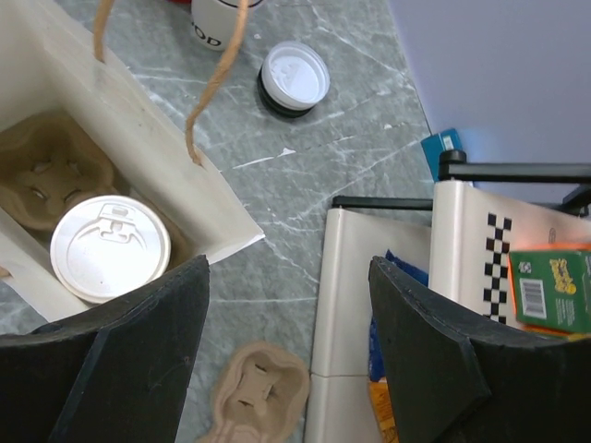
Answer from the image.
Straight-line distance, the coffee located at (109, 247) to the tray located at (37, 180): 18 cm.
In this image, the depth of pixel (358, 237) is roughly 53 cm.
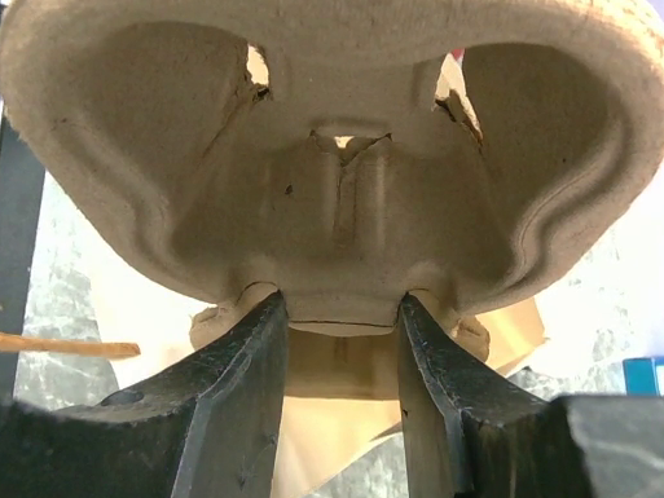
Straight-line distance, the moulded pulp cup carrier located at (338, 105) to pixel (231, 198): 4 cm.
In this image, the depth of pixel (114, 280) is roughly 44 cm.
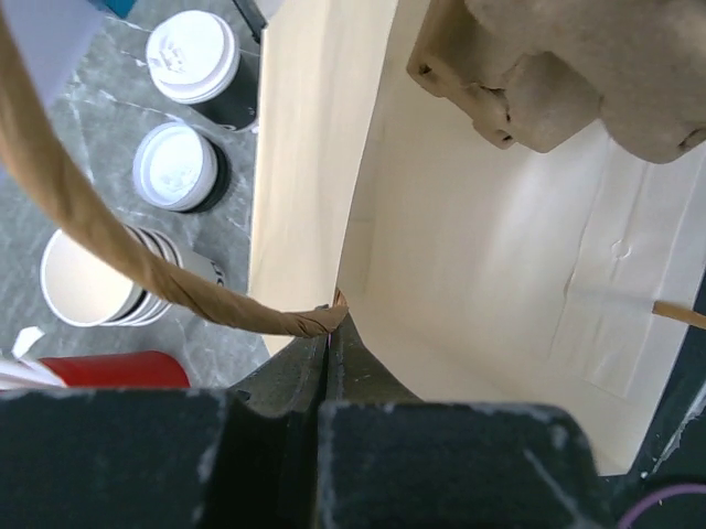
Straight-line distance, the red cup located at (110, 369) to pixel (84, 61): 44 cm.
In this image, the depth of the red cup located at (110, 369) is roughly 39 cm.
